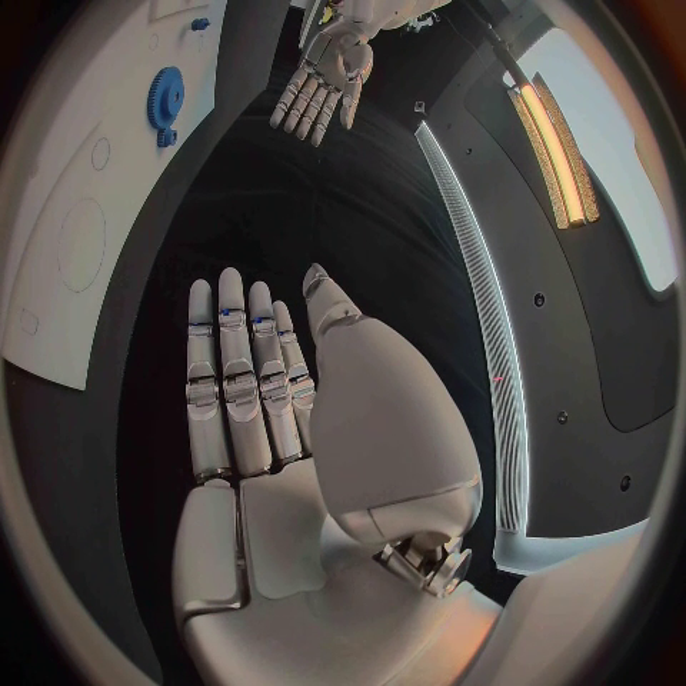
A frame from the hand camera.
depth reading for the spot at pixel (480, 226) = 132.7 centimeters
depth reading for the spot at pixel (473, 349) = 103.5 centimeters
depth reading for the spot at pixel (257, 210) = 62.8 centimeters
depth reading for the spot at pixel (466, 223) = 141.8 centimeters
